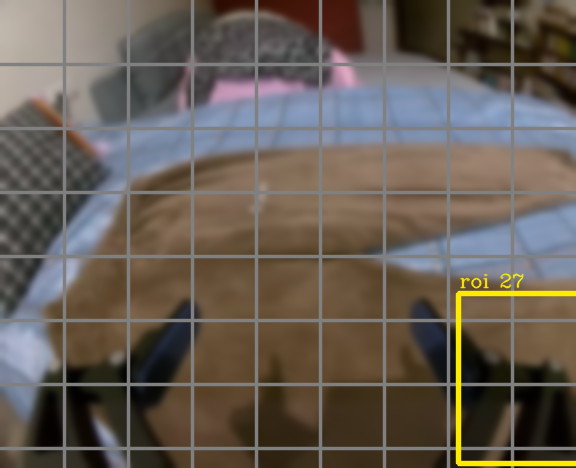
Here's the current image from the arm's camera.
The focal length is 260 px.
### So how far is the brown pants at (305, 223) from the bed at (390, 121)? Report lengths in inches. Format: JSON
{"value_in": 15.3}

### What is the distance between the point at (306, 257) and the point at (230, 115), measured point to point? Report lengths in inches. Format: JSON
{"value_in": 20.0}

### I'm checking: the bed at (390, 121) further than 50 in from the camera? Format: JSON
{"value": false}

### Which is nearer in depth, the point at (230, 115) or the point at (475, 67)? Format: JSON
{"value": "point at (230, 115)"}

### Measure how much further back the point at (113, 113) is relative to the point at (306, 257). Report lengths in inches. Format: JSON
{"value_in": 27.7}

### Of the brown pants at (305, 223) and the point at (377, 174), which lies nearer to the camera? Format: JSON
{"value": "brown pants at (305, 223)"}

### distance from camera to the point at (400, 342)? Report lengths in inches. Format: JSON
{"value_in": 7.6}

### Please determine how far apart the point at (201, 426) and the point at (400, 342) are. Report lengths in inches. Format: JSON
{"value_in": 7.2}

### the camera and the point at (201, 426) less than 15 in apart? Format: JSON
{"value": true}

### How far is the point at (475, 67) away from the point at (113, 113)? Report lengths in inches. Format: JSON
{"value_in": 153.4}

